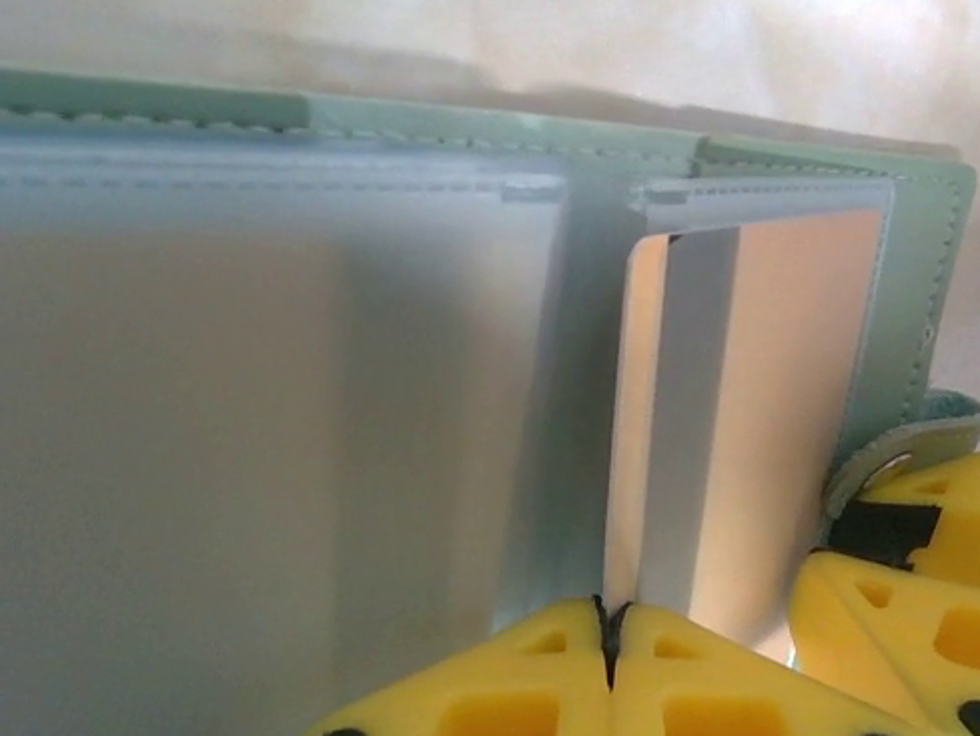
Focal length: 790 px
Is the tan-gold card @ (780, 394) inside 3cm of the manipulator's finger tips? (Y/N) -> N
